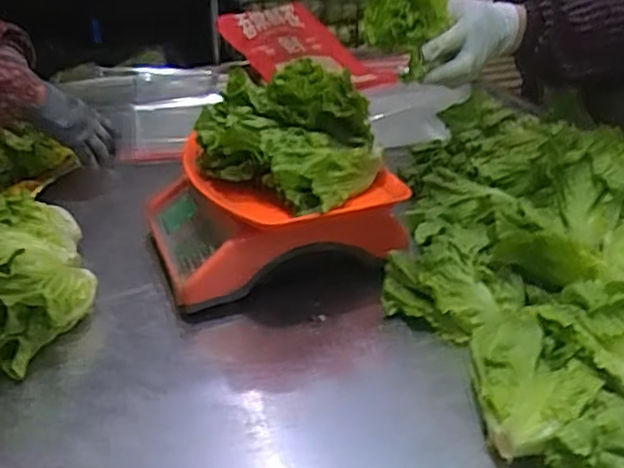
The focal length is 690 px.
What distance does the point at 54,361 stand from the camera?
76.3 cm

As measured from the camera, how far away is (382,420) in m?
0.67

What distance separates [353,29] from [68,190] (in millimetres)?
1566

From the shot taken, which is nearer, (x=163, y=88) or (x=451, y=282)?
(x=451, y=282)

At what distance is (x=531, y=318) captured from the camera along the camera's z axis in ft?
2.24

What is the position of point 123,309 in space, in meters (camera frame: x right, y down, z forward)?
(-0.231, 0.092, 0.832)

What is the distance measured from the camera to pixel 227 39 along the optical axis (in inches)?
64.30

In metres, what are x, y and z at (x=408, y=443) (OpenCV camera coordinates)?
(0.089, 0.194, 0.638)

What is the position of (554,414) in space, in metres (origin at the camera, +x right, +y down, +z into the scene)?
(0.206, 0.153, 0.589)

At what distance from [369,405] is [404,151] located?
0.62 m

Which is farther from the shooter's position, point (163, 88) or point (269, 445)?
point (163, 88)

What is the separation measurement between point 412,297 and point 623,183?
318 millimetres

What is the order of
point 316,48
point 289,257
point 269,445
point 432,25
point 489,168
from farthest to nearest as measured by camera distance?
point 316,48 > point 489,168 > point 289,257 > point 432,25 > point 269,445

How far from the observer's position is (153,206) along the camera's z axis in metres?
0.96

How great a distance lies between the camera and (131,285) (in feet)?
2.96

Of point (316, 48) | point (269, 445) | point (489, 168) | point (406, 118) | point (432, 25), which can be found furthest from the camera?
point (316, 48)

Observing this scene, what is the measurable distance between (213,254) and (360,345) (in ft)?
0.64

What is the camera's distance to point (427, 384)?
70.7cm

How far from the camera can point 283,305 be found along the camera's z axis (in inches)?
31.97

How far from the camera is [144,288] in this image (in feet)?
2.88

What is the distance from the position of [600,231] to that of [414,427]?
1.380ft

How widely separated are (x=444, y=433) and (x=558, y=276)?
226 mm

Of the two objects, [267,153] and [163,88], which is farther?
[163,88]
